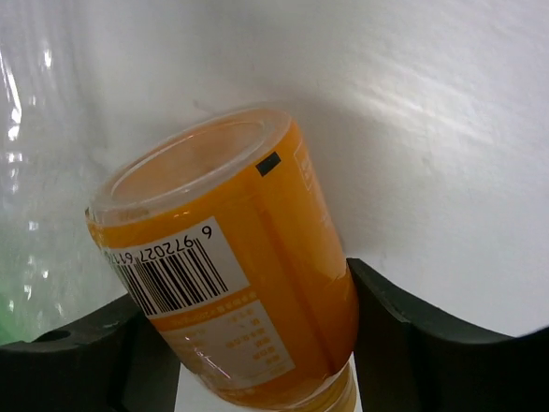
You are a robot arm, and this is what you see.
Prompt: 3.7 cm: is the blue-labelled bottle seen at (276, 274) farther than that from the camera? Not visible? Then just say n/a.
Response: n/a

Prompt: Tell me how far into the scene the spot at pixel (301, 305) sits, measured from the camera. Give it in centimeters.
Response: 9.4 cm.

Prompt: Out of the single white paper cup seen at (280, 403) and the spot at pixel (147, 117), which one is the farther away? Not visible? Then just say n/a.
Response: n/a

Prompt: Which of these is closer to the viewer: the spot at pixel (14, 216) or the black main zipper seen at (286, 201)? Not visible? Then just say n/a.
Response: n/a

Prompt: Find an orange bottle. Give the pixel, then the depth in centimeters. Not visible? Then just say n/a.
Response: (240, 291), 8.6 cm

